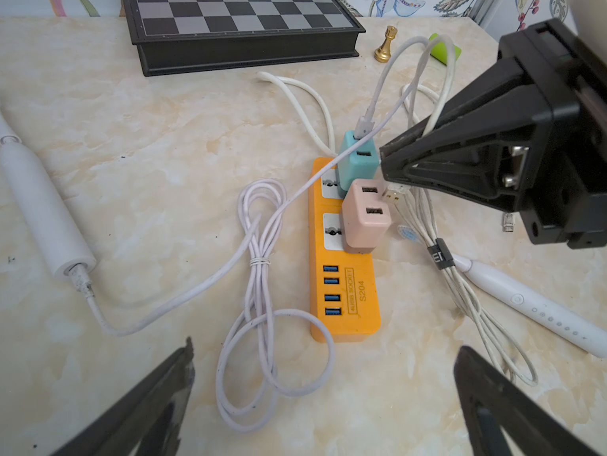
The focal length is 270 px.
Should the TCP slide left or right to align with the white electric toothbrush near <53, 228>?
left
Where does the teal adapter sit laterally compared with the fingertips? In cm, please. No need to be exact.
right: 3cm
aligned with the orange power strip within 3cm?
no
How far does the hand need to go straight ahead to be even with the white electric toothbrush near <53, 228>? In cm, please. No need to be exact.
approx. 11cm
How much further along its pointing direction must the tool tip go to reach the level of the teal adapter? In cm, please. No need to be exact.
approx. 14cm
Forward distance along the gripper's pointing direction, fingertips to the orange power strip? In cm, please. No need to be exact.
approx. 10cm
